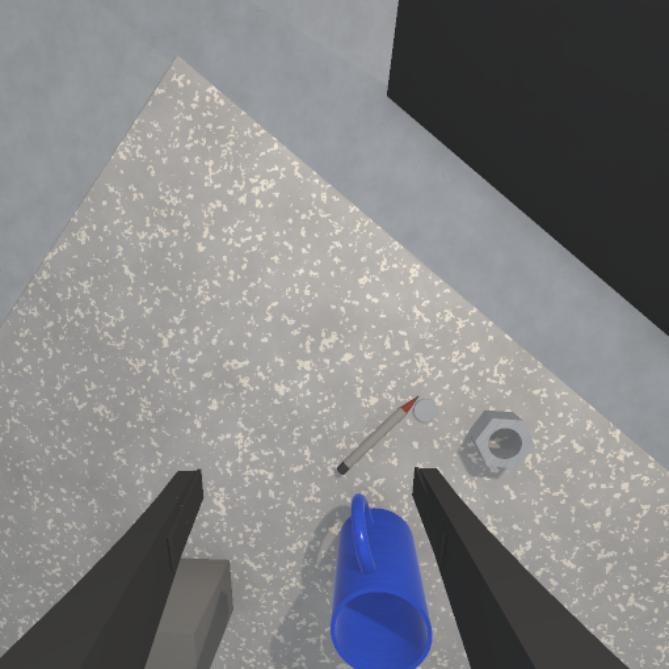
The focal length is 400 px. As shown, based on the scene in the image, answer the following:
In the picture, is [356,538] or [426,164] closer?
[356,538]

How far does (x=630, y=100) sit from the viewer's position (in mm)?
477

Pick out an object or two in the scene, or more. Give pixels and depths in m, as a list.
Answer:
- pen [375,437]: 0.324 m
- nut [509,450]: 0.316 m
- mug [378,618]: 0.301 m
- coin [425,409]: 0.325 m

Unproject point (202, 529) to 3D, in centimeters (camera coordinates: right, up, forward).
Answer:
(-12.1, -17.8, 35.5)

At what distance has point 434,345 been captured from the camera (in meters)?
0.320

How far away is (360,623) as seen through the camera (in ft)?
0.958

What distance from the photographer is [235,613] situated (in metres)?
0.364

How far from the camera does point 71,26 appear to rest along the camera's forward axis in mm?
947

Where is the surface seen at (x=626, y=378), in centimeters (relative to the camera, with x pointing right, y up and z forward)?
(68.7, -10.5, 95.7)

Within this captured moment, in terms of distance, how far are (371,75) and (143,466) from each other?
940mm

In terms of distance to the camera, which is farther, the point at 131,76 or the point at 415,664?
the point at 131,76

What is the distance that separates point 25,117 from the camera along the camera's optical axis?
98.1cm

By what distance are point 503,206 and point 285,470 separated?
2.742 ft

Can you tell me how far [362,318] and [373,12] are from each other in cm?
91.1

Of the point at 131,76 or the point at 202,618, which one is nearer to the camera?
the point at 202,618

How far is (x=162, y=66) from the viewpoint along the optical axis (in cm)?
94.3

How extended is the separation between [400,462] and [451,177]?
78.7 centimetres

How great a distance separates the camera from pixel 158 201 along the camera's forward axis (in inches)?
12.66
